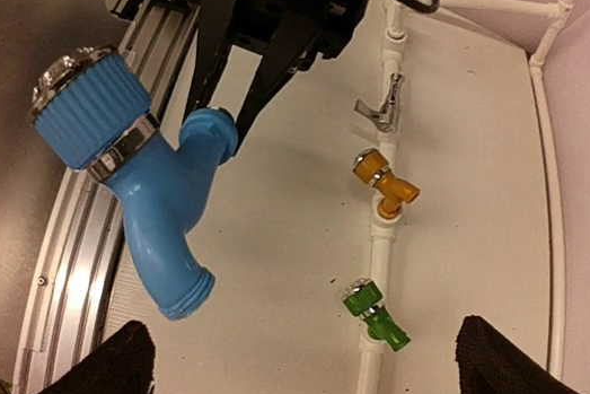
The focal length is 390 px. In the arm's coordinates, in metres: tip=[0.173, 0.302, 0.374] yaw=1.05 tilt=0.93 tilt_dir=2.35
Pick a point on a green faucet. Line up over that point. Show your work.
Green faucet: pixel (372, 313)
Going straight down, the gripper lands at: (200, 316)
Offset right in the image ≈ 0.157 m
Offset up in the image ≈ 0.005 m
Image right, in the arm's axes = (cos(yaw), sin(yaw)) = (cos(1.05), sin(1.05)) = (0.498, 0.867)
Image up, in the arm's axes = (-sin(yaw), cos(yaw)) = (-0.867, 0.498)
Move = offset right × image right + offset up × image up = 0.157 × (0.498, 0.867) + 0.005 × (-0.867, 0.498) = (0.074, 0.139) m
Target = tip + move = (0.173, 0.302) + (0.074, 0.139) = (0.247, 0.441) m
Length of the move = √(0.074² + 0.139²) = 0.157 m
Lined up before moving (within 0.02 m)? 0.157 ≥ 0.02, so no
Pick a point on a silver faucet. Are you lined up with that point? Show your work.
Silver faucet: pixel (386, 120)
Going straight down, the gripper lands at: (200, 316)
Offset right in the image ≈ 0.209 m
Offset up in the image ≈ 0.246 m
Image right, in the arm's axes = (cos(yaw), sin(yaw)) = (cos(1.05), sin(1.05)) = (0.498, 0.867)
Image up, in the arm's axes = (-sin(yaw), cos(yaw)) = (-0.867, 0.498)
Move = offset right × image right + offset up × image up = 0.209 × (0.498, 0.867) + 0.246 × (-0.867, 0.498) = (-0.109, 0.304) m
Target = tip + move = (0.173, 0.302) + (-0.109, 0.304) = (0.064, 0.606) m
Length of the move = √((-0.109)² + 0.304²) = 0.323 m
Lined up (within 0.02 m)? 0.323 ≥ 0.02, so no
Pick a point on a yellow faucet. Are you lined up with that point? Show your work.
Yellow faucet: pixel (387, 182)
Going straight down, the gripper lands at: (200, 316)
Offset right in the image ≈ 0.182 m
Offset up in the image ≈ 0.146 m
Image right, in the arm's axes = (cos(yaw), sin(yaw)) = (cos(1.05), sin(1.05)) = (0.498, 0.867)
Image up, in the arm's axes = (-sin(yaw), cos(yaw)) = (-0.867, 0.498)
Move = offset right × image right + offset up × image up = 0.182 × (0.498, 0.867) + 0.146 × (-0.867, 0.498) = (-0.036, 0.231) m
Target = tip + move = (0.173, 0.302) + (-0.036, 0.231) = (0.137, 0.533) m
Length of the move = √((-0.036)² + 0.231²) = 0.234 m
Lined up (within 0.02 m)? 0.234 ≥ 0.02, so no
